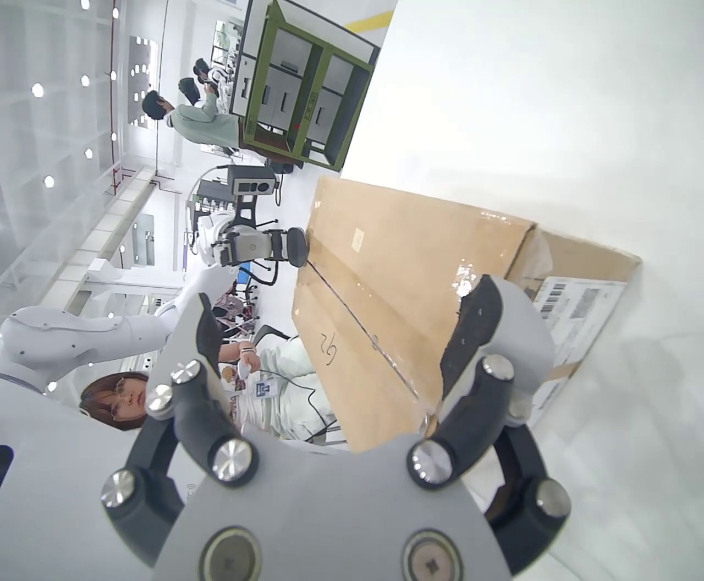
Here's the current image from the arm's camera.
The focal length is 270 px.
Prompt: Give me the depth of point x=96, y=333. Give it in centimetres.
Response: Maybe 45.8 cm.

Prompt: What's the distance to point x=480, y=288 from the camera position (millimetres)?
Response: Depth: 93 mm.

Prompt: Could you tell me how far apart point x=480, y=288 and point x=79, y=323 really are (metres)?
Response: About 0.626 m apart.

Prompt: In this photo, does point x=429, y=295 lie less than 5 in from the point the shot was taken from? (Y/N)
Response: N

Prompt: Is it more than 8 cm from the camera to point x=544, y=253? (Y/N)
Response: Y

